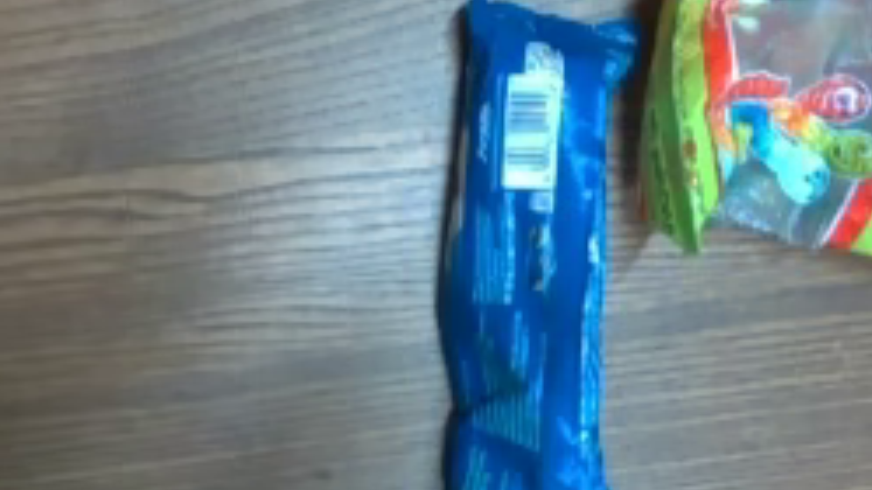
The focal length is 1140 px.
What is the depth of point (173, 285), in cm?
38.6
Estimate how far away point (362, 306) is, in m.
0.389
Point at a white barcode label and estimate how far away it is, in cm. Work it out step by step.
Location: (530, 89)
Opposite edges: (526, 186), (535, 67)
Size in the image = √((535 - 526)² + (186 - 67)²) = 119 px
True size ≈ 3.9 cm
Distance = focal length · true size / size in the image = 1140 · 3.9 / 119 = 37.4 cm
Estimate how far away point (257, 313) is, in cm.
38.7
